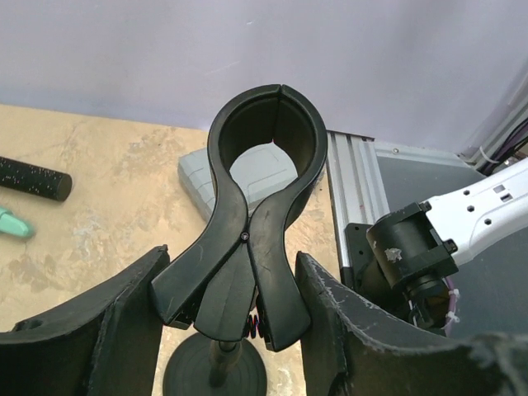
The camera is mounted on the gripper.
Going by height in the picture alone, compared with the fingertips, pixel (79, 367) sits lower.
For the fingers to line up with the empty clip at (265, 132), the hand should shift 1.4 centimeters right.
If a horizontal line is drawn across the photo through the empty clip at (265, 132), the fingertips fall below it.
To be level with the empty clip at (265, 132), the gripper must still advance 4.7 centimeters.
